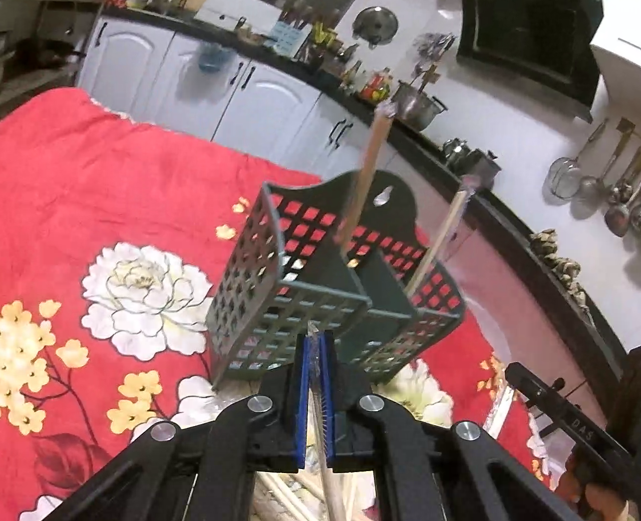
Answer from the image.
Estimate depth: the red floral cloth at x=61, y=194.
21.4 cm.

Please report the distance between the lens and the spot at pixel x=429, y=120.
126.5 cm.

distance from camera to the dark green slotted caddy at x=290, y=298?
15.4 cm.

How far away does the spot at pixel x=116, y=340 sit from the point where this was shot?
16.8 cm.

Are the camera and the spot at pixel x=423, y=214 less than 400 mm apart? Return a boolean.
False

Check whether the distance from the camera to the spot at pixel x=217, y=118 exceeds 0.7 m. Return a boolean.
True

